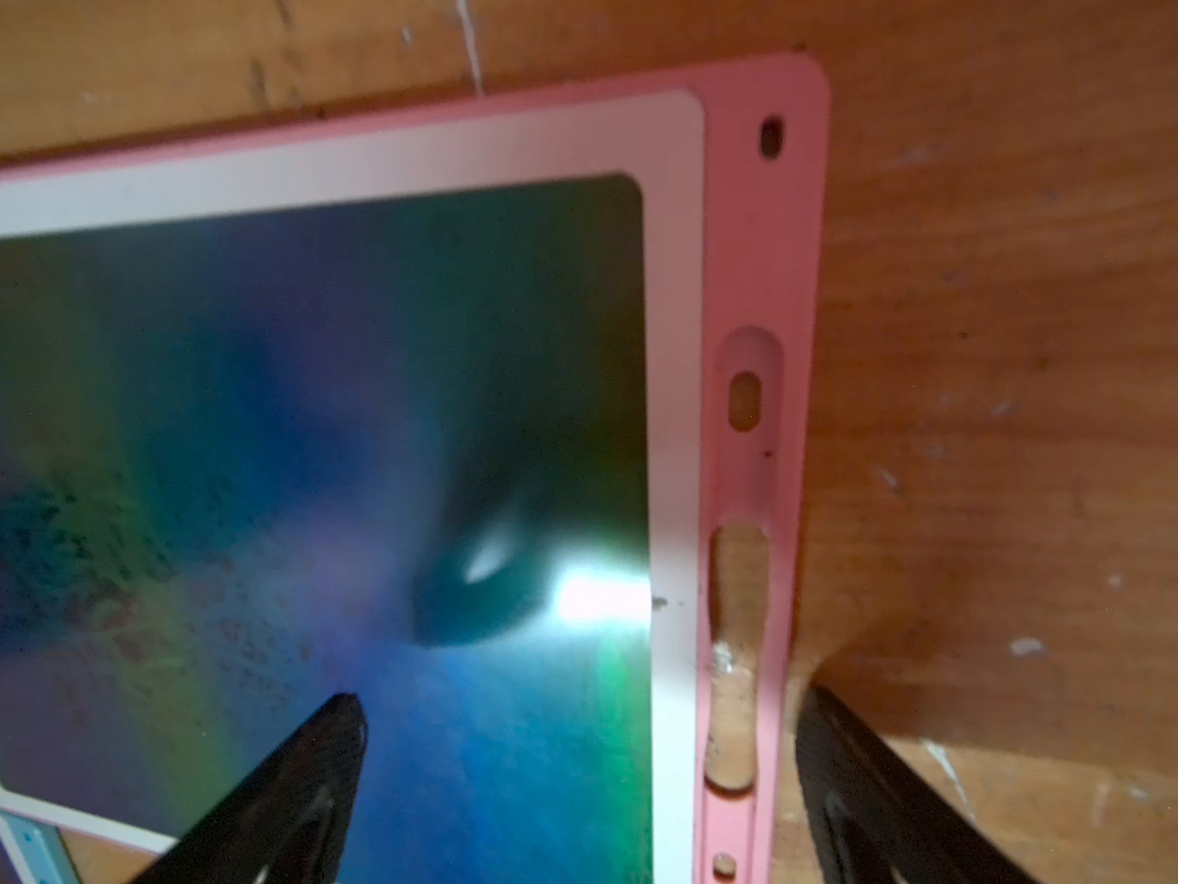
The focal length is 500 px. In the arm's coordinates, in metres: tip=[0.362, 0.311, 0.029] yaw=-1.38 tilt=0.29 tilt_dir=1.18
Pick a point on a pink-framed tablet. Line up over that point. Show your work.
Pink-framed tablet: pixel (308, 434)
Spot straight below the gripper: (598, 684)
Gap right in the picture ≈ -0.060 m
Gap up in the picture ≈ 0.046 m
Picture right, in the arm's axes = (cos(yaw), sin(yaw)) = (cos(-1.38), sin(-1.38)) = (0.190, -0.982)
Picture up, in the arm's axes = (-sin(yaw), cos(yaw)) = (0.982, 0.190)
Move = gap right * picture right + gap up * picture up = -0.060 * (0.190, -0.982) + 0.046 * (0.982, 0.190) = (0.034, 0.068) m
New position = tip + move = (0.362, 0.311) + (0.034, 0.068) = (0.396, 0.379) m
Distance to move = sqrt(0.034^2 + 0.068^2) = 0.076 m
Lined up to begin with (within 0.02 m)? 0.076 >= 0.02, so no
